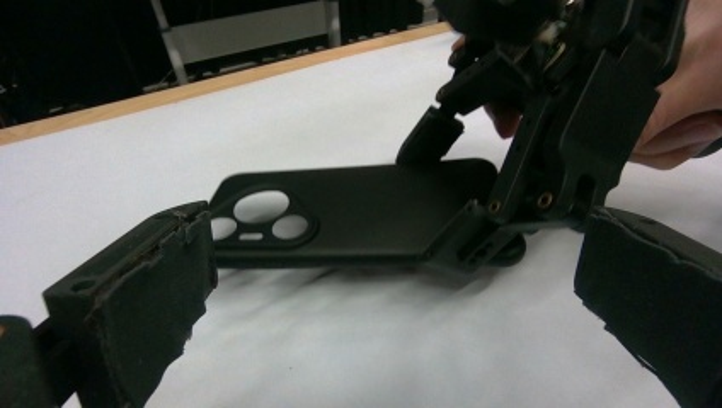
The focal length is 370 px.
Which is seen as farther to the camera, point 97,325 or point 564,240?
point 564,240

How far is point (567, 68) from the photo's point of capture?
0.124 meters

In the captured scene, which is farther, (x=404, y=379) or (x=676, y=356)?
(x=404, y=379)

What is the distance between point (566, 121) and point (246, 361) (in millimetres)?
163

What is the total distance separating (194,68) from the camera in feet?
5.301

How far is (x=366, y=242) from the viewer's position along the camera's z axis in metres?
0.179

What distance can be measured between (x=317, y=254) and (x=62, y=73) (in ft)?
6.233

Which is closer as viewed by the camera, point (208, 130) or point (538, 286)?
point (538, 286)

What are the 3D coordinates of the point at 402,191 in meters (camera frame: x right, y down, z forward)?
(0.023, -0.007, 0.207)

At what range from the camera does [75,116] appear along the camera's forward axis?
40.6 centimetres

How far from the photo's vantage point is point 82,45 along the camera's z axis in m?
1.402

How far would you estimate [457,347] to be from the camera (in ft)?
0.560

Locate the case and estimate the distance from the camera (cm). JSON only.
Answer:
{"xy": [358, 208], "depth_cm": 19.9}

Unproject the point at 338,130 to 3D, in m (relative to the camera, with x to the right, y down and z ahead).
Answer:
(-0.021, -0.066, 0.330)

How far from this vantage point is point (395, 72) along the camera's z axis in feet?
1.412

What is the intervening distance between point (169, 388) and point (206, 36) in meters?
1.704

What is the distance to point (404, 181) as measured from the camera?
0.214 m
